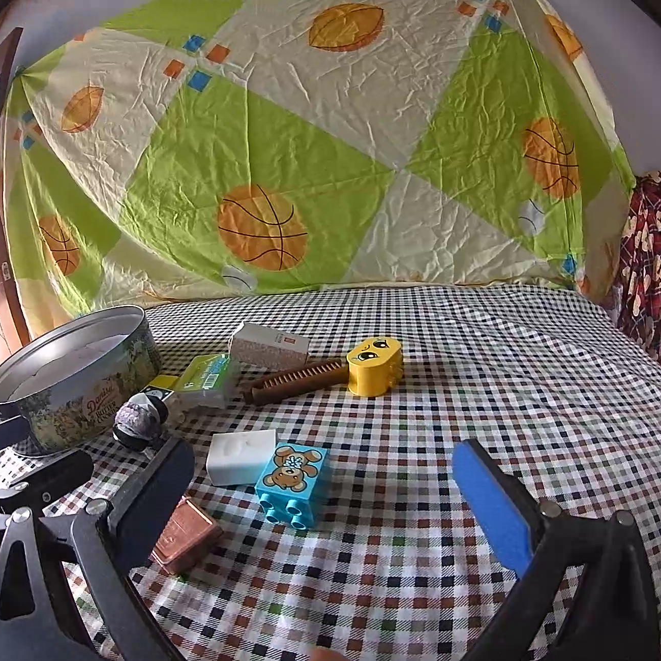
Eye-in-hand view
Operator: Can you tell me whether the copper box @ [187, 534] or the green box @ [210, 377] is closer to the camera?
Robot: copper box
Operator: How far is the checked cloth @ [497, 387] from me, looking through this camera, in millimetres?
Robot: 254
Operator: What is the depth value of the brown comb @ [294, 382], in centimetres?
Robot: 27.7
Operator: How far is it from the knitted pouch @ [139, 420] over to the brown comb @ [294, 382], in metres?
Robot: 0.138
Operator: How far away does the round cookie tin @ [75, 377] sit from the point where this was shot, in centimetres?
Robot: 21.2
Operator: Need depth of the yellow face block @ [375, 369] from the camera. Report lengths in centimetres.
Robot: 25.7
